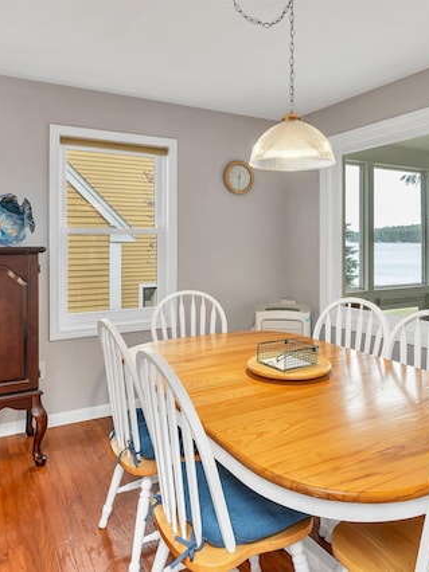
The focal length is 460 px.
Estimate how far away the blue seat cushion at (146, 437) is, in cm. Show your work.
Opposite edges: (140, 408), (147, 459)
Actual size ≈ 20.6 cm
Apparent size = sqrt((147 - 140)^2 + (459 - 408)^2) = 51 px
Distance from the camera = focal length * actual size / apparent size = 460 * 20.6 / 51 = 185.8 cm
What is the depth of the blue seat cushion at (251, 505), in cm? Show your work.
Opposite edges: (181, 465), (289, 528)
Actual size ≈ 36.6 cm
Apparent size = sqrt((289 - 181)^2 + (528 - 465)^2) = 125 px
Distance from the camera = focal length * actual size / apparent size = 460 * 36.6 / 125 = 134.7 cm
